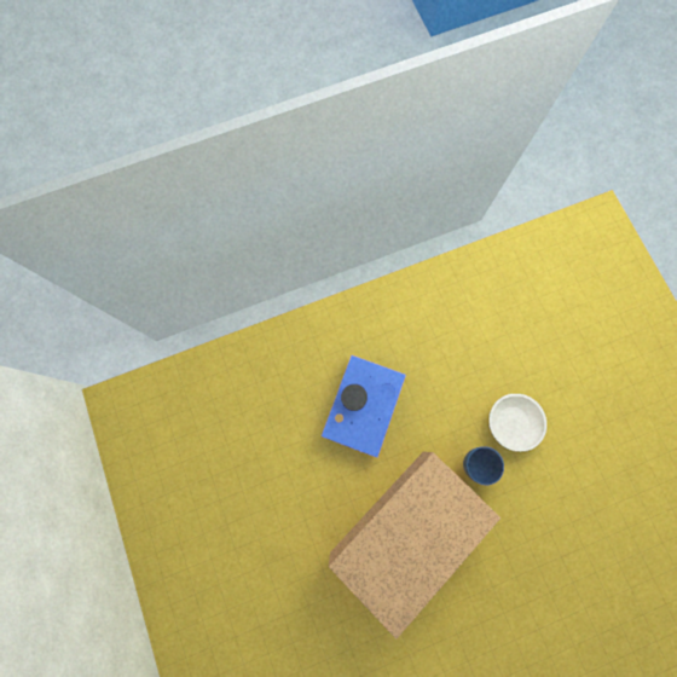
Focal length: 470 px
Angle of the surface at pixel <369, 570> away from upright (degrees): 90 deg
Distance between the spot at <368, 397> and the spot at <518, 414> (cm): 30.2cm
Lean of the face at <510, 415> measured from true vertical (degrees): 90 deg
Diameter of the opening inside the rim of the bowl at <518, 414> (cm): 10.1cm
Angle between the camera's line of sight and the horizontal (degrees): 77 deg
